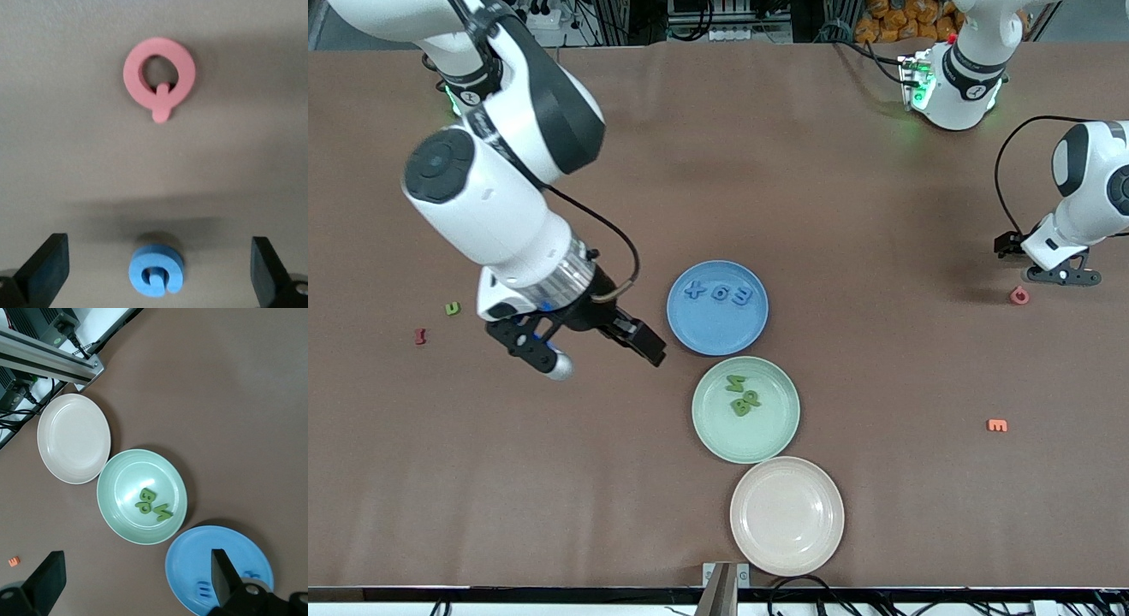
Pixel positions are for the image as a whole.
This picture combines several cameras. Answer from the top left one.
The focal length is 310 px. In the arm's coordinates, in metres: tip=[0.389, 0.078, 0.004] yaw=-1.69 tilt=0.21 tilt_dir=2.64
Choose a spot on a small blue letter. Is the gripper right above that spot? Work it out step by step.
Small blue letter: at (156, 273)
Going straight down, the gripper lands at: (163, 234)
Gap right in the image ~ -0.004 m
Gap up in the image ~ -0.024 m
Image right, in the arm's axes = (cos(yaw), sin(yaw)) = (cos(-1.69), sin(-1.69)) = (-0.119, -0.993)
Image up, in the arm's axes = (-sin(yaw), cos(yaw)) = (0.993, -0.119)
Move = gap right * image right + gap up * image up = -0.004 * (-0.119, -0.993) + (-0.024) * (0.993, -0.119) = (-0.023, 0.007) m
Goal = tip + move = (0.389, 0.078) + (-0.023, 0.007) = (0.366, 0.085) m
Distance to move = sqrt((-0.023)**2 + 0.007**2) = 0.024 m
Lined up (within 0.02 m)? 0.024 >= 0.02, so no
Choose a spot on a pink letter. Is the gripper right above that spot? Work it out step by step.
Pink letter: at (159, 86)
Going straight down, the gripper lands at: (163, 234)
Gap right in the image ~ 0.003 m
Gap up in the image ~ 0.086 m
Image right, in the arm's axes = (cos(yaw), sin(yaw)) = (cos(-1.69), sin(-1.69)) = (-0.119, -0.993)
Image up, in the arm's axes = (-sin(yaw), cos(yaw)) = (0.993, -0.119)
Move = gap right * image right + gap up * image up = 0.003 * (-0.119, -0.993) + 0.086 * (0.993, -0.119) = (0.085, -0.013) m
Goal = tip + move = (0.389, 0.078) + (0.085, -0.013) = (0.474, 0.065) m
Distance to move = sqrt(0.085**2 + (-0.013)**2) = 0.086 m
Lined up (within 0.02 m)? 0.086 >= 0.02, so no
